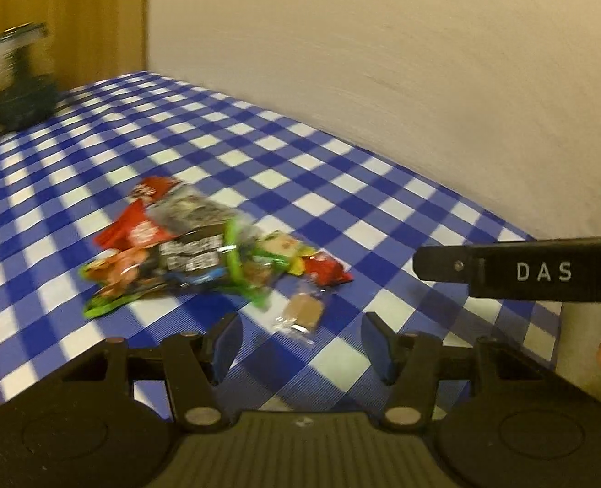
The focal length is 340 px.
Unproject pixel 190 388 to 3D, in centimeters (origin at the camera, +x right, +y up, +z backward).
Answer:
(-2.5, -3.3, -7.1)

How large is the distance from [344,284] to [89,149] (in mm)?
340

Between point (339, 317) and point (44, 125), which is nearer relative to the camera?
point (339, 317)

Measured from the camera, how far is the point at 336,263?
8.91 inches

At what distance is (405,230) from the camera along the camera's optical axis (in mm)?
292

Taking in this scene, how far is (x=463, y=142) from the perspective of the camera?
1.057ft

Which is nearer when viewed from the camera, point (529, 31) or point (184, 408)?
point (184, 408)

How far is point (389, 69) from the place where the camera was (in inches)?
13.13

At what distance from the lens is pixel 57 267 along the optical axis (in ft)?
0.71

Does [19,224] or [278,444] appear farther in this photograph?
[19,224]

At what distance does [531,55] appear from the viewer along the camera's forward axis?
0.23m

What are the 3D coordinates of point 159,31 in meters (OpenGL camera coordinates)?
(-0.284, 0.423, -0.544)

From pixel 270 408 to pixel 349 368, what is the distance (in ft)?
0.17

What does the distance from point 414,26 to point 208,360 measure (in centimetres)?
35.6

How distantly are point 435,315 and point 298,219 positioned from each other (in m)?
0.14

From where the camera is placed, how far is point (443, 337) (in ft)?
0.68

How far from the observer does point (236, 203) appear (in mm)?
297

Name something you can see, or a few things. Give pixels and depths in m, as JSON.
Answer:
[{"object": "checked tabletop", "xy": [358, 184], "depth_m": 0.341}]
